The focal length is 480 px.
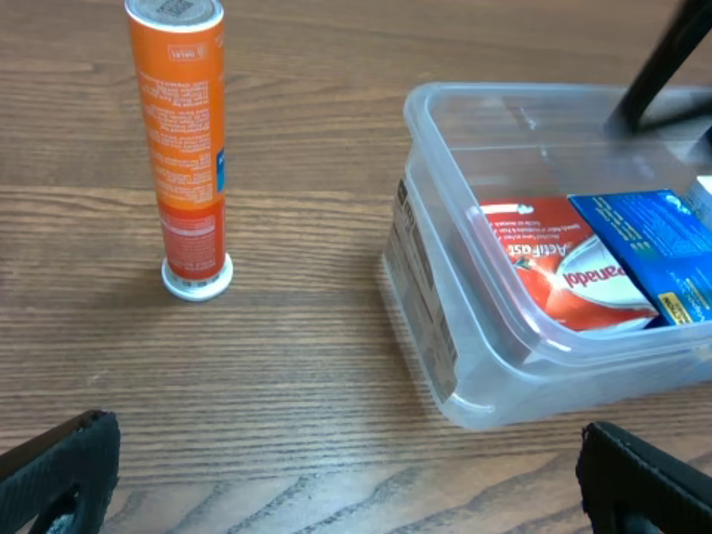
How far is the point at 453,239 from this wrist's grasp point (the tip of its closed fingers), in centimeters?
10.5

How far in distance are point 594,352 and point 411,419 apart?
0.333ft

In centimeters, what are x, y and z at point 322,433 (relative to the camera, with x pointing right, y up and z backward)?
(-1.4, -7.2, -20.7)

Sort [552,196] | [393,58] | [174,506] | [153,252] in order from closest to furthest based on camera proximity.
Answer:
1. [174,506]
2. [153,252]
3. [552,196]
4. [393,58]

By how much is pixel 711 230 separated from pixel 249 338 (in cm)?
28.0

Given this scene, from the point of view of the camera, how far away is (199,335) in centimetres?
22.3

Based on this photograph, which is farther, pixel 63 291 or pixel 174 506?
pixel 63 291

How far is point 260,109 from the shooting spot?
0.33 metres

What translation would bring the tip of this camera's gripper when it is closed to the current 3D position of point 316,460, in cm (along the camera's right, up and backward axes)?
(-1.4, -4.7, -10.5)

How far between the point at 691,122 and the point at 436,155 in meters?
0.10

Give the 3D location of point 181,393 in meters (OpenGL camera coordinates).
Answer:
(-0.075, -0.055, -0.205)

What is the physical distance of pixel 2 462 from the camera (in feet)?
0.23

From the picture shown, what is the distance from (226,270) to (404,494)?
0.433 ft

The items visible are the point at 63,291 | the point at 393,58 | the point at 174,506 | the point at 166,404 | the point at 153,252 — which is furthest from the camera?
the point at 393,58

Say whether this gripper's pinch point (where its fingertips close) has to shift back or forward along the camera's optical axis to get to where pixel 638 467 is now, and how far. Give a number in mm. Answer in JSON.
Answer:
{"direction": "back", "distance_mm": 18}

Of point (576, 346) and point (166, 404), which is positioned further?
point (166, 404)

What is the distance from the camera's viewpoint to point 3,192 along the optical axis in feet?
0.82

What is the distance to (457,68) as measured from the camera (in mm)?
420

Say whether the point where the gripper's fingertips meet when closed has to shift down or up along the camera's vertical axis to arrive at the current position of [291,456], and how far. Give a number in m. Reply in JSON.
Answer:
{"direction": "down", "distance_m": 0.045}

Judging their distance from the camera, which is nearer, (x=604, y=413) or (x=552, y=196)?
(x=604, y=413)

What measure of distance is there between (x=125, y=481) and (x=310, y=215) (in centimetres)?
16.3

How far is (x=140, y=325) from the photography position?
22.0 centimetres

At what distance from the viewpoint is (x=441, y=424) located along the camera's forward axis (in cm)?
22.0

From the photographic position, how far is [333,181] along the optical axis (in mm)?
304

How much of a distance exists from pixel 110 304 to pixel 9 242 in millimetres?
64

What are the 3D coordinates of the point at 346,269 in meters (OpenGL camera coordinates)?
(-0.005, -0.001, -0.264)

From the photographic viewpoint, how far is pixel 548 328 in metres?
0.14
